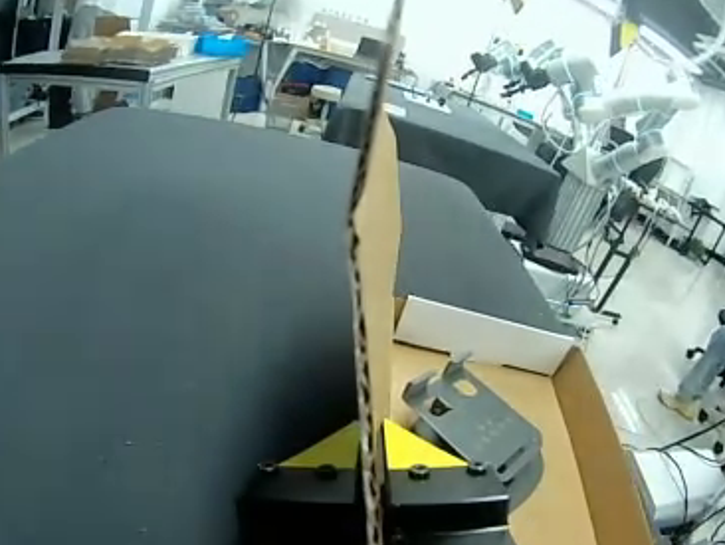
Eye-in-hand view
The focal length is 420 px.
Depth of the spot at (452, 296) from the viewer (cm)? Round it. 39 centimeters
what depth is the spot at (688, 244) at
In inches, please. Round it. 164 inches
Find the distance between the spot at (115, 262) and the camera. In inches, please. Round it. 12 inches
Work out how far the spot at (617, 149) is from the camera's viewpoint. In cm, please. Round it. 157 centimeters
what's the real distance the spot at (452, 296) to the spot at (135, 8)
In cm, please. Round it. 434 centimeters
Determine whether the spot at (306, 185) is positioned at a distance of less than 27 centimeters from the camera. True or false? False
